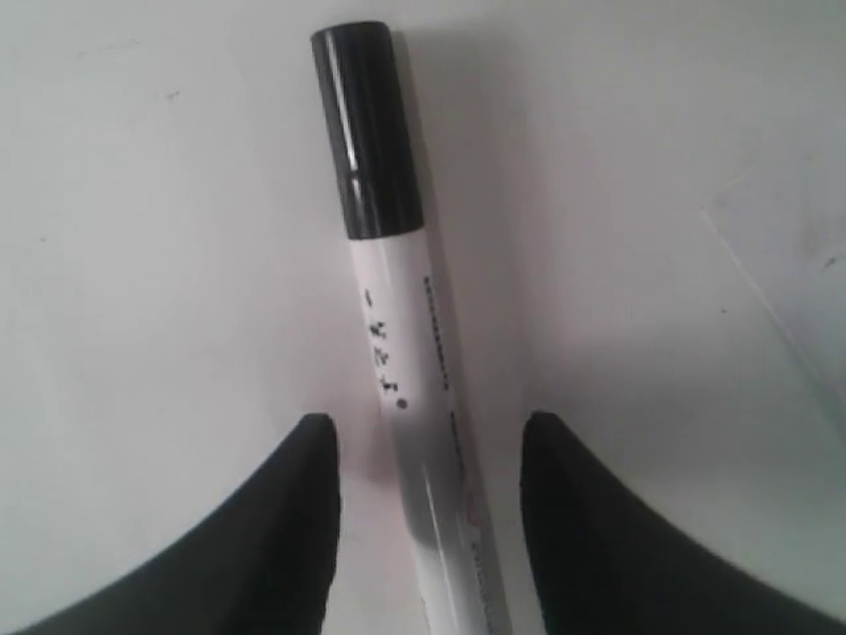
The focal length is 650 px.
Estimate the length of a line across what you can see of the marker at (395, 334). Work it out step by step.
Physical size ≈ 1.3 cm
Edge pixels: (369, 340), (440, 325)
Size in the image = √((440 - 369)² + (340 - 325)²) = 73 px
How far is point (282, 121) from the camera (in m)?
0.116
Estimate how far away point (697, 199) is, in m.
0.126
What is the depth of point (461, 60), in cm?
11.8
